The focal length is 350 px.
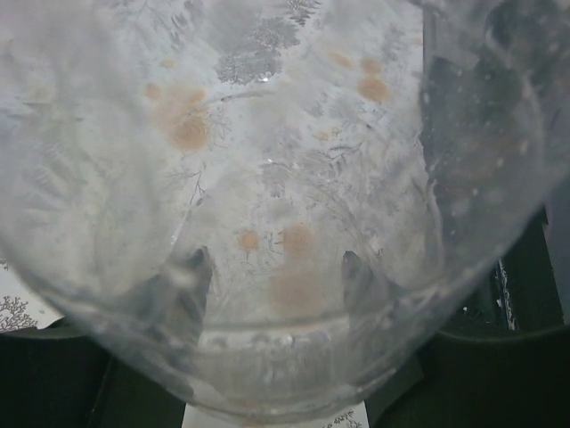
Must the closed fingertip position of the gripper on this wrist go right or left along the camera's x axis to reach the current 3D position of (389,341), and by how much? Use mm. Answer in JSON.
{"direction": "right", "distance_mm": 27}

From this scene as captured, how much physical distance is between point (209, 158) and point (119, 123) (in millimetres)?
80

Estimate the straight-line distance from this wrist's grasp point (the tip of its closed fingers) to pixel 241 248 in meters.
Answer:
0.107

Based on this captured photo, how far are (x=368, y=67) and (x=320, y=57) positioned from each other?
5.2 centimetres

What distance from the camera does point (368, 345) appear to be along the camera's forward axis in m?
0.099

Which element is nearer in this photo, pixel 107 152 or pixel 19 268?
pixel 19 268

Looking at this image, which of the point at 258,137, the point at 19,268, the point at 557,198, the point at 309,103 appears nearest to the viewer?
the point at 19,268

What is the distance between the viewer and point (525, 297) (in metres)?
0.297

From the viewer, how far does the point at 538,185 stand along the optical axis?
323 millimetres

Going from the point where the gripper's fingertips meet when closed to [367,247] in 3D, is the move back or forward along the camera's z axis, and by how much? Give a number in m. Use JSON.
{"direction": "forward", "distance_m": 0.118}

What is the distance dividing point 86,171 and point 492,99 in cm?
36.2

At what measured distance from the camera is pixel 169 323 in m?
0.094

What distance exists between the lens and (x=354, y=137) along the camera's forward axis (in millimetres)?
318

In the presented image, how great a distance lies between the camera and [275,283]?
24.4cm

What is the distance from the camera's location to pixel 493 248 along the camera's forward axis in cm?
30.1

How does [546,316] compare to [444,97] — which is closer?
[546,316]

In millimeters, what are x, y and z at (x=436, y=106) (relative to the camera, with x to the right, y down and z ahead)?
(158, -110, 345)

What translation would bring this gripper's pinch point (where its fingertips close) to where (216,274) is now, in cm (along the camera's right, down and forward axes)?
(-4.1, 2.1, 9.0)

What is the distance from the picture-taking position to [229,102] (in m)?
0.326

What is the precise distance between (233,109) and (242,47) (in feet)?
0.336

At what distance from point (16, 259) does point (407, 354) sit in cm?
25.4

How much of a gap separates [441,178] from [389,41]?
17.2 centimetres

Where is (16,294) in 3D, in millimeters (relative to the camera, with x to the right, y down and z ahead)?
(-164, 49, 217)

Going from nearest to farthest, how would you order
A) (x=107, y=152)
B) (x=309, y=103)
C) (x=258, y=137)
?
(x=107, y=152), (x=258, y=137), (x=309, y=103)

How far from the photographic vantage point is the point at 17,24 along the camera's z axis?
32.2cm

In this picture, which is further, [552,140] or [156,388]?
[552,140]

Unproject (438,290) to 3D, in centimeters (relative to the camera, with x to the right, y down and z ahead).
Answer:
(12.4, 5.6, 26.8)
